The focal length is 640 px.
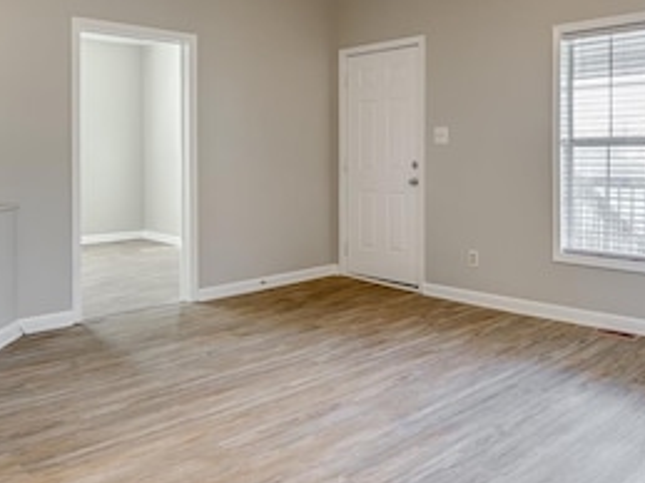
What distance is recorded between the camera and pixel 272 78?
558 centimetres

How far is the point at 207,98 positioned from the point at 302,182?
1223mm

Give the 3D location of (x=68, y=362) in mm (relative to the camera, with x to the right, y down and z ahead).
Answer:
(-1445, 655, 3990)

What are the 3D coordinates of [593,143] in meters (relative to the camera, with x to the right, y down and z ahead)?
(1.90, -0.70, 4.22)

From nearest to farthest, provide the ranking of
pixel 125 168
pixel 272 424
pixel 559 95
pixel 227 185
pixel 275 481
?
pixel 275 481
pixel 272 424
pixel 559 95
pixel 227 185
pixel 125 168

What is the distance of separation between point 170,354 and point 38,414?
36.5 inches

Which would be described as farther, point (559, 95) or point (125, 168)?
point (125, 168)

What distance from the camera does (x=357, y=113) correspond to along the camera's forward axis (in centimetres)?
587

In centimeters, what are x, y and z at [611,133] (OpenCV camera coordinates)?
(198, -75, 411)

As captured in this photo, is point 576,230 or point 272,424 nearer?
point 272,424

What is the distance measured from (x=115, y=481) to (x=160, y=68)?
673cm

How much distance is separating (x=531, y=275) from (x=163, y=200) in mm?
5452

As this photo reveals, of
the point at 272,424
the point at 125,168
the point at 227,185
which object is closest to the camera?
the point at 272,424

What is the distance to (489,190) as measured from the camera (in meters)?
4.90

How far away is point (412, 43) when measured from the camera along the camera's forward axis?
17.3 feet

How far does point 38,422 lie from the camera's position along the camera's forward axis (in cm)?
319

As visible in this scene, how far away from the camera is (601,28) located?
403 centimetres

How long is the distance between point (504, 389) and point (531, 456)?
706 millimetres

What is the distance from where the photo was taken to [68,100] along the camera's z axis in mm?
4524

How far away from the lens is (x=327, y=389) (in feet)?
11.3

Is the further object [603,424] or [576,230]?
[576,230]

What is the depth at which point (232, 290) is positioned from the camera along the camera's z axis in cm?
554

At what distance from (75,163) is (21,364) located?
1.40 meters
